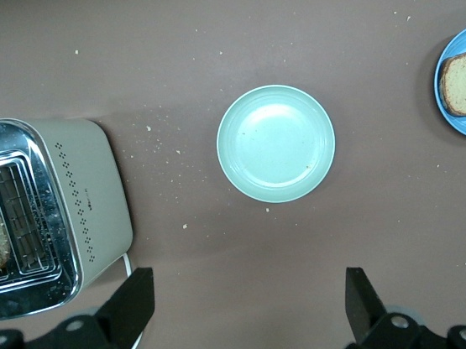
Width of the pale green plate greater than 10cm?
yes
